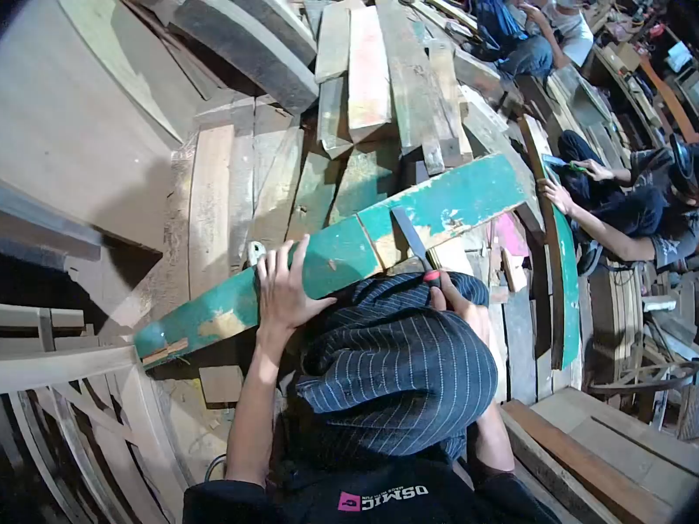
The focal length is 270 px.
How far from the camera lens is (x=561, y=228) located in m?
0.679

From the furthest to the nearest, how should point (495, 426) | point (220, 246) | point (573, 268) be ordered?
point (573, 268)
point (220, 246)
point (495, 426)

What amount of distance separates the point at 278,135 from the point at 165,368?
70.3cm

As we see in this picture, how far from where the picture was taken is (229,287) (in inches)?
17.89

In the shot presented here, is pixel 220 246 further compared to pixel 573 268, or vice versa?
pixel 573 268

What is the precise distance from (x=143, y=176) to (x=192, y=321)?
397 millimetres

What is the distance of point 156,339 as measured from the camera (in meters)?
0.474

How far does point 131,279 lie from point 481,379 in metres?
0.780

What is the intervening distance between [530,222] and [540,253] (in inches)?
5.37

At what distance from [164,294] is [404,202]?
0.605 metres

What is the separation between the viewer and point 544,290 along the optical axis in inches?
31.02

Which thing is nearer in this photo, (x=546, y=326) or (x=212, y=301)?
(x=212, y=301)

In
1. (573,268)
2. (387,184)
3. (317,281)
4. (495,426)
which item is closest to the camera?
(495,426)

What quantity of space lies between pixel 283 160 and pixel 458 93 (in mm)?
578

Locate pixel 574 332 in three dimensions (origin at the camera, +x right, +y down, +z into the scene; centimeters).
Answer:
(73.6, 23.3, 62.5)

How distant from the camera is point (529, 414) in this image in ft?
1.880

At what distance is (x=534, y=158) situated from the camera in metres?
0.744

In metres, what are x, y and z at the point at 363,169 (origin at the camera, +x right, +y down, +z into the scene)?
(0.028, -0.189, 0.528)

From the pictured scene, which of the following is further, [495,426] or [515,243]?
[515,243]

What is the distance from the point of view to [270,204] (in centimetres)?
66.0

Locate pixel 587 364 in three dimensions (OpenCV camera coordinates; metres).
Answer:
(1.026, 0.450, 0.751)

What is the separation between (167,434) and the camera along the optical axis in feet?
1.603

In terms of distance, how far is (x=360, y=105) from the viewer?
0.523 metres
